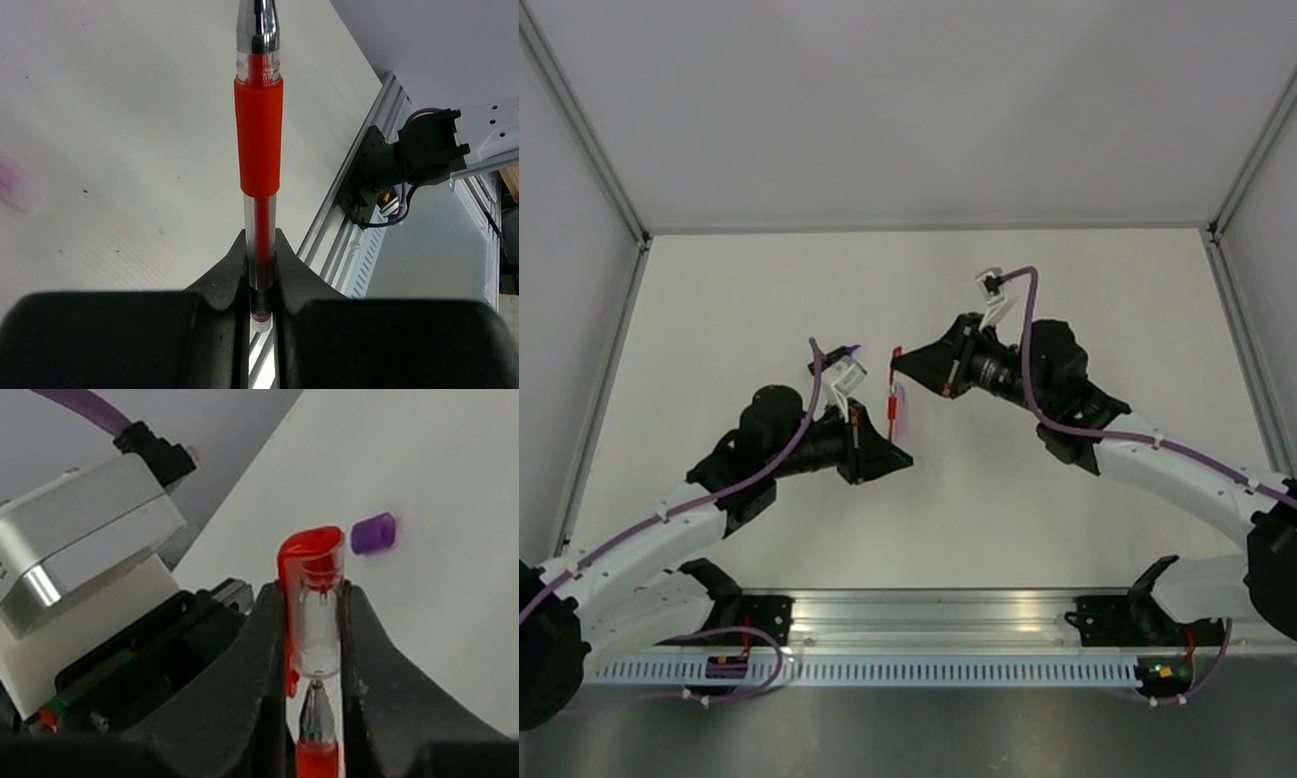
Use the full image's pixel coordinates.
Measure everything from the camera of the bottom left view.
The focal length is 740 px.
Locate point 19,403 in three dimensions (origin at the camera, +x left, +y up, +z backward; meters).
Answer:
(0.218, 0.165, -0.676)

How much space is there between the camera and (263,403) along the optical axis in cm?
75.5

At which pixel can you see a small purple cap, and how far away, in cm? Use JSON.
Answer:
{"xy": [375, 533], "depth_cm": 51.8}

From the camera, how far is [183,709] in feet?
0.296

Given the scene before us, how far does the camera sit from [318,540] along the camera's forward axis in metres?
0.143

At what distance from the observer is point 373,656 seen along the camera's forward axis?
0.106 metres

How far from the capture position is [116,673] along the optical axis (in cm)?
20.9

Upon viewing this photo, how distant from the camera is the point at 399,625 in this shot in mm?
490

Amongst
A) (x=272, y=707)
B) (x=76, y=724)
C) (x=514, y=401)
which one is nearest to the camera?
(x=272, y=707)

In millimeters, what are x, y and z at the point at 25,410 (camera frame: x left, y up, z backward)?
(214, 159, -681)

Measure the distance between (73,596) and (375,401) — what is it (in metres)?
0.468

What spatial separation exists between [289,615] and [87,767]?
0.099 metres

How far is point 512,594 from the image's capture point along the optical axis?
42.8 centimetres

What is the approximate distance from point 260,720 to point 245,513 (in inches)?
24.00

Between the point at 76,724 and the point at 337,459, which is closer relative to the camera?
the point at 76,724

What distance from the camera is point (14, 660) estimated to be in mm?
200

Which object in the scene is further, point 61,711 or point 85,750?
point 61,711

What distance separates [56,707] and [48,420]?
1.782 feet
